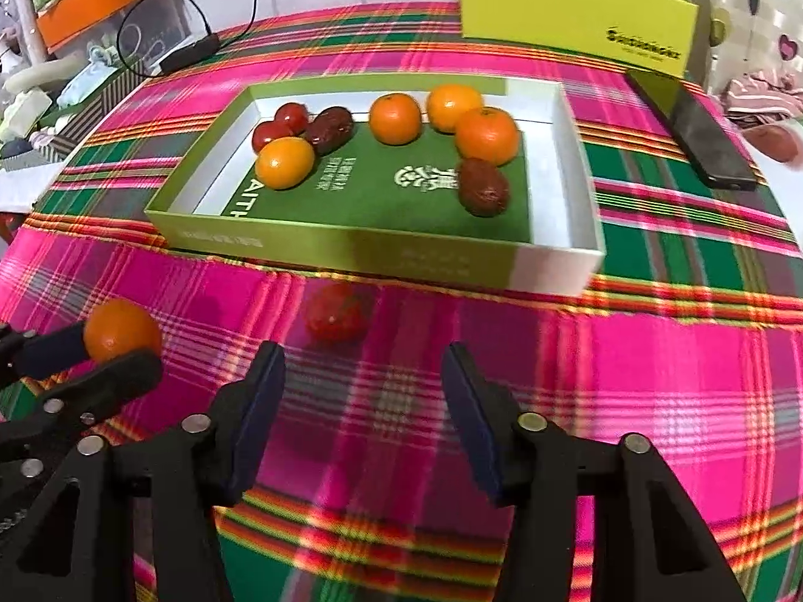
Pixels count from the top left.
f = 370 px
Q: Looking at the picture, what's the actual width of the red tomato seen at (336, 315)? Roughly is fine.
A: Somewhere near 1 in.
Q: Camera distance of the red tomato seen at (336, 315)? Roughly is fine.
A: It's roughly 6 in from the lens.
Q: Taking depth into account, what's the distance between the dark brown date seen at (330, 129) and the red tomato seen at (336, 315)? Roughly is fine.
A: Around 5 in.
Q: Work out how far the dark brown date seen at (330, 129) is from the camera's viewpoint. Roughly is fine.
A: The depth is 9 in.
